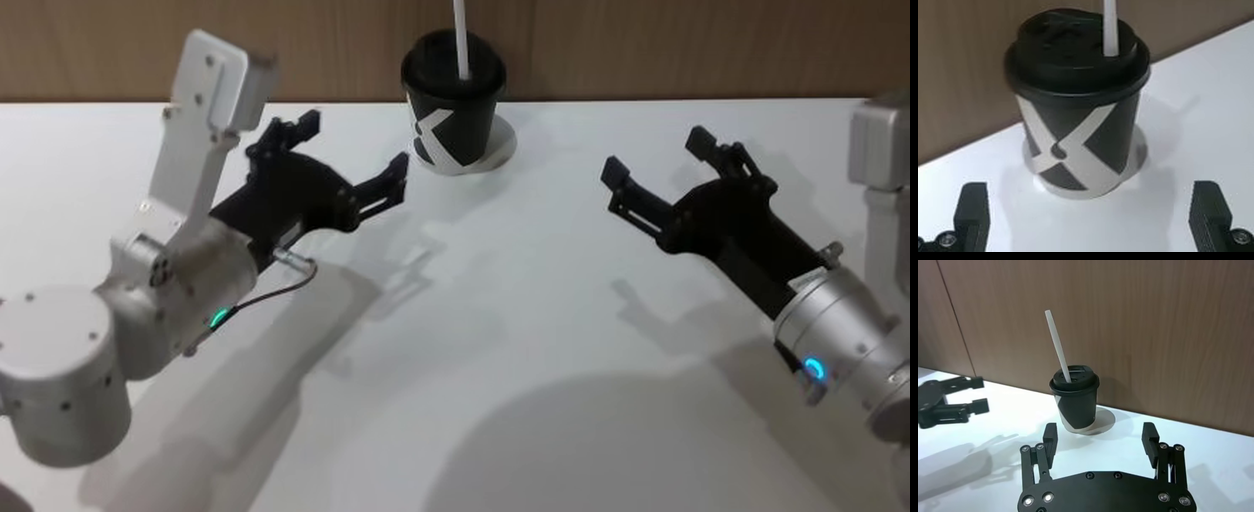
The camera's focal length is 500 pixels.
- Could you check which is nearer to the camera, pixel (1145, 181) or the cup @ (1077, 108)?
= cup @ (1077, 108)
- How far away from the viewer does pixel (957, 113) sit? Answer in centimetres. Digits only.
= 36.6
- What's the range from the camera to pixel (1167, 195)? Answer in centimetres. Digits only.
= 33.9
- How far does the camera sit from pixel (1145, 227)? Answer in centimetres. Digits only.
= 31.7
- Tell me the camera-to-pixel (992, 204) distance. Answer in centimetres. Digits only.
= 33.1
